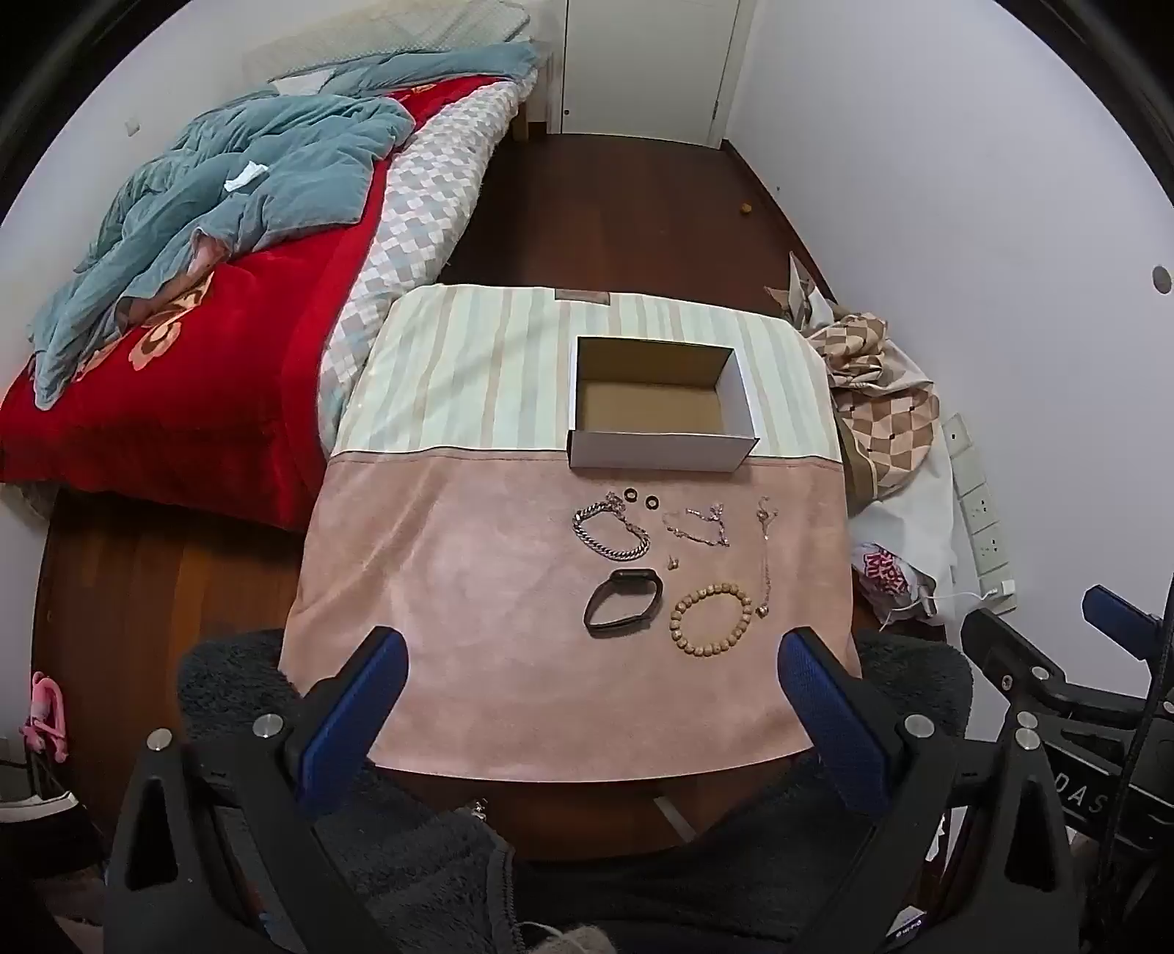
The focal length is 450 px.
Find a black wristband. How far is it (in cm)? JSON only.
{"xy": [625, 581], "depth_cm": 40.9}
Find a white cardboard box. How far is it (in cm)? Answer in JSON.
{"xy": [650, 405], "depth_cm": 49.2}
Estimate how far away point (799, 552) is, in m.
0.432
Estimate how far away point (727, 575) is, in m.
0.418
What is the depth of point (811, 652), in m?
0.096
